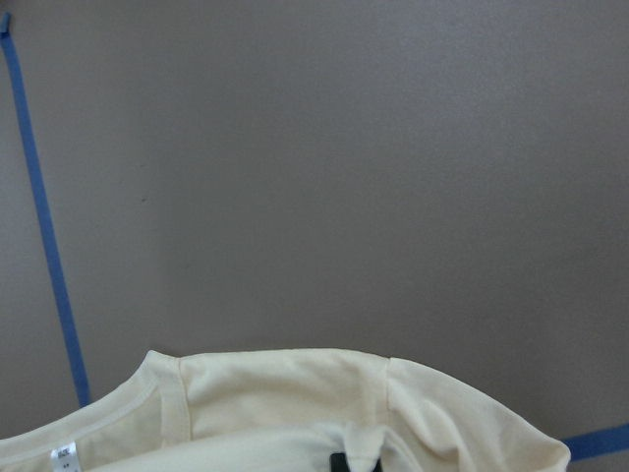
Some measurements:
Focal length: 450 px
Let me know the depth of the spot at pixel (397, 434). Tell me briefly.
Somewhere near 8 inches.
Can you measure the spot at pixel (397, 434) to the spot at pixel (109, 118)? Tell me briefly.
Around 10 inches.
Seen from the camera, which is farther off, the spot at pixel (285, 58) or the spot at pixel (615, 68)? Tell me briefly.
The spot at pixel (285, 58) is deeper.
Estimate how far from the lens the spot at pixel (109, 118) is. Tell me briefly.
11 inches from the camera.
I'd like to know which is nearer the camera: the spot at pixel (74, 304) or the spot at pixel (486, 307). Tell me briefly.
The spot at pixel (486, 307), it seems.
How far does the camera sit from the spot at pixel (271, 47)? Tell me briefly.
It's roughly 10 inches from the lens.
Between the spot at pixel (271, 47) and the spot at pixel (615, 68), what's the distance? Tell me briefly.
About 7 inches.
